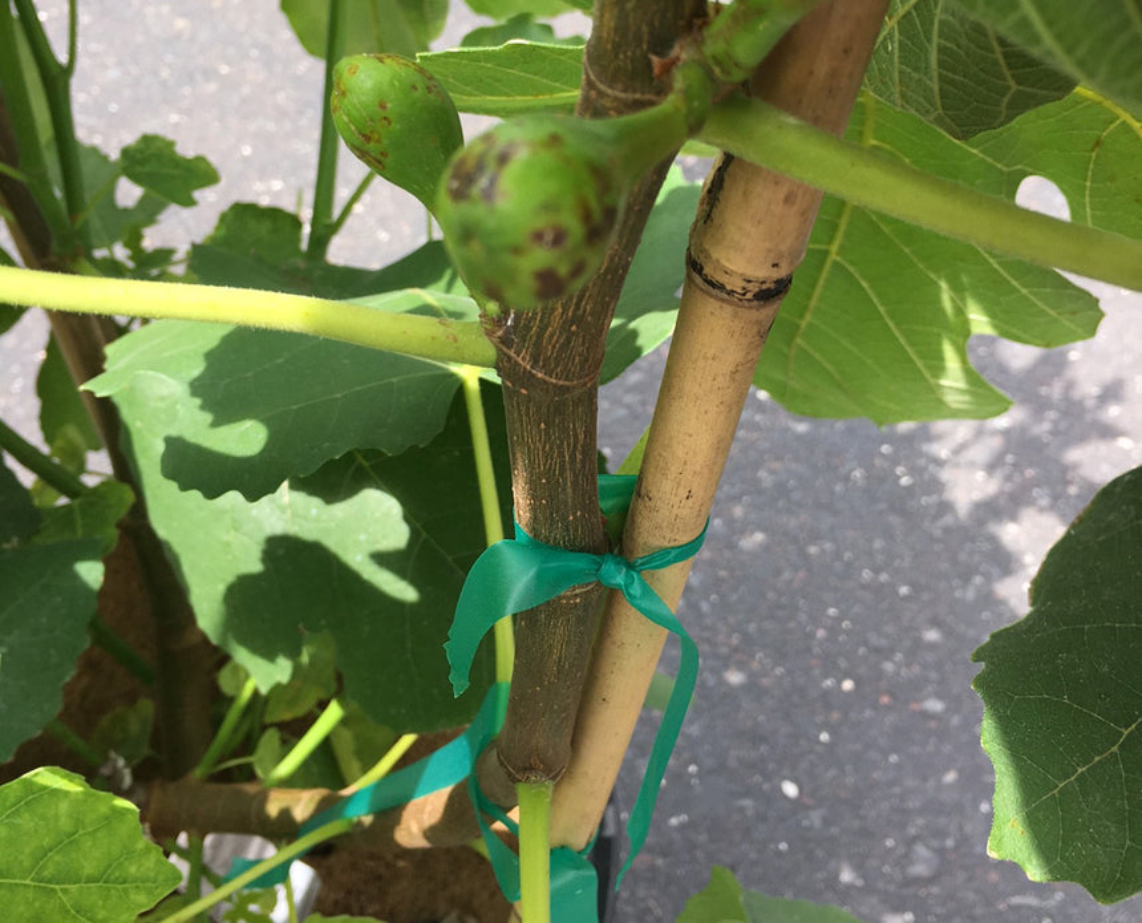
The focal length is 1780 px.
Q1. the green fig fruit at <549, 198> further from lens than the light green stem at <488, 509>
(Y/N)
A1. N

Q2. the green plastic tie at <545, 582> further from lens than point <805, 334>
(Y/N)
A2. N

Q3. point <744, 300> further from lens than point <360, 502>
(Y/N)
A3. N

Q4. How far into the scene is point <31, 194>, counting from the camera? (in millimeters)
A4. 572 millimetres

Q5. If you measured straight from the green plastic tie at <545, 582> to point <805, 334> with a ruler, what would you get? (in millimeters)
A5. 176 millimetres

Q6. What is the true 3D distance from the light green stem at <488, 509> to the green fig fruit at <549, 198>? (in millimeters)
A6. 216 millimetres

